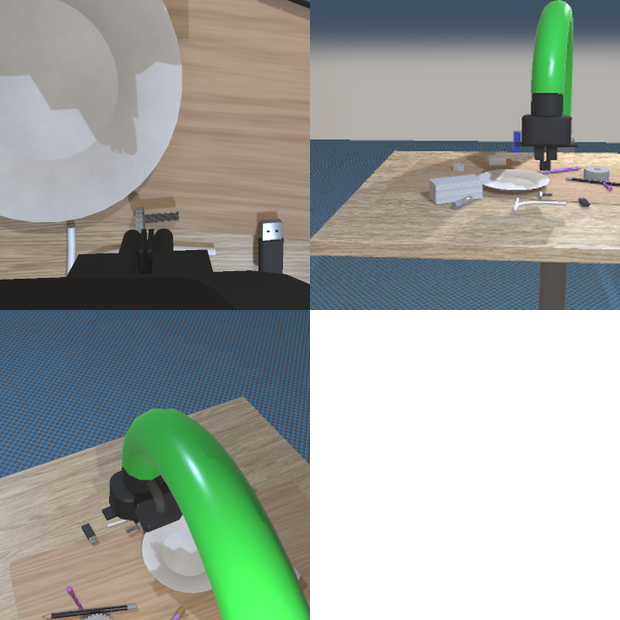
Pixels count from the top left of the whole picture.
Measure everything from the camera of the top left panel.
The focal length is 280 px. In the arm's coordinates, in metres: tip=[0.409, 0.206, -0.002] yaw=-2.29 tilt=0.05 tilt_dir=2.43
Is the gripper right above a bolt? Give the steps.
Bolt: at (152, 218)
Spot straight below the gripper: (154, 195)
Gap right in the picture ≈ -0.001 m
Gap up in the picture ≈ -0.011 m
Picture right, in the arm's axes = (cos(yaw), sin(yaw)) = (cos(-2.29), sin(-2.29)) = (-0.659, -0.752)
Picture up, in the arm's axes = (-sin(yaw), cos(yaw)) = (0.752, -0.659)
Move = gap right · picture right + gap up · picture up = -0.001 · (-0.659, -0.752) + (-0.011) · (0.752, -0.659) = (-0.008, 0.008) m
Target = tip + move = (0.409, 0.206) + (-0.008, 0.008) = (0.401, 0.214) m
Length of the move = √((-0.008)² + 0.008²) = 0.011 m
Lined up (within 0.02 m)? 0.011 < 0.02, so yes
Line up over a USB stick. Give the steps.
USB stick: at (270, 246)
Spot straight below the gripper: (154, 195)
Gap right in the picture ≈ 0.070 m
Gap up in the picture ≈ -0.033 m
Picture right, in the arm's axes = (cos(yaw), sin(yaw)) = (cos(-2.29), sin(-2.29)) = (-0.659, -0.752)
Picture up, in the arm's axes = (-sin(yaw), cos(yaw)) = (0.752, -0.659)
Move = gap right · picture right + gap up · picture up = 0.070 · (-0.659, -0.752) + (-0.033) · (0.752, -0.659) = (-0.071, -0.031) m
Target = tip + move = (0.409, 0.206) + (-0.071, -0.031) = (0.338, 0.175) m
Length of the move = √((-0.071)² + (-0.031)²) = 0.077 m
Lined up before the move (within 0.02 m)? 0.077 ≥ 0.02, so no
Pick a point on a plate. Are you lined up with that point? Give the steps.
Plate: at (33, 76)
Spot straight below the gripper: (154, 195)
Gap right in the picture ≈ -0.061 m
Gap up in the picture ≈ 0.074 m
Picture right, in the arm's axes = (cos(yaw), sin(yaw)) = (cos(-2.29), sin(-2.29)) = (-0.659, -0.752)
Picture up, in the arm's axes = (-sin(yaw), cos(yaw)) = (0.752, -0.659)
Move = gap right · picture right + gap up · picture up = -0.061 · (-0.659, -0.752) + 0.074 · (0.752, -0.659) = (0.096, -0.003) m
Target = tip + move = (0.409, 0.206) + (0.096, -0.003) = (0.505, 0.203) m
Length of the move = √(0.096² + (-0.003)²) = 0.096 m
Lined up (within 0.02 m)? 0.096 ≥ 0.02, so no
